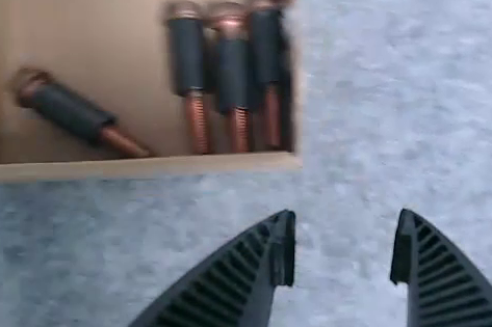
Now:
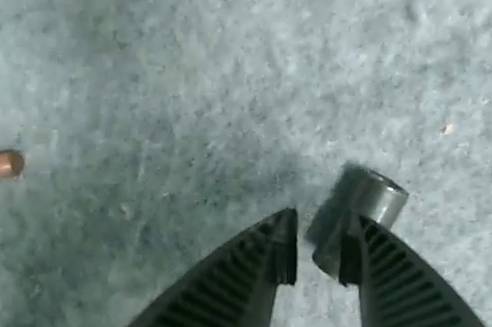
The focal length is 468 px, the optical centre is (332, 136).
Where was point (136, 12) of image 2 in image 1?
[144, 280]
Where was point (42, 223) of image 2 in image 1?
out of view
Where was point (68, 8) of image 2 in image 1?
[90, 261]
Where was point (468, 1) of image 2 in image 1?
out of view
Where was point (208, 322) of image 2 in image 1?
on the gripper
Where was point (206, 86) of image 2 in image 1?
out of view
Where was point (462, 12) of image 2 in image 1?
out of view
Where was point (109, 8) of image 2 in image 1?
[124, 271]
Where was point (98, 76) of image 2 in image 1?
[101, 321]
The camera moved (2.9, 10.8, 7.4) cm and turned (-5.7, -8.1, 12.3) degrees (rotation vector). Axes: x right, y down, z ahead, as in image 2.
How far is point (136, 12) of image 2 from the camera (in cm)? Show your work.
Match in image 1: (144, 280)
Lens distortion: small
Without the rotation = (144, 280) rotated by (5.7, 8.1, -12.3) degrees = (248, 253)
Shift in y = 253 - 12 = 241 px
Pixels from centre = 253 - 136 = 117 px
Depth = (focal length * move down - pixels from centre * move ahead) / shift = (468 * 10.8 - 117 * 7.4) / 241 = (5054.4 - 865.8) / 241 = 4188.6 / 241 = 17.4 cm
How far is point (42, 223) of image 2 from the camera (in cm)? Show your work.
Match in image 1: out of view, so can't triangulate
Estimated depth ≈ 18.1 cm
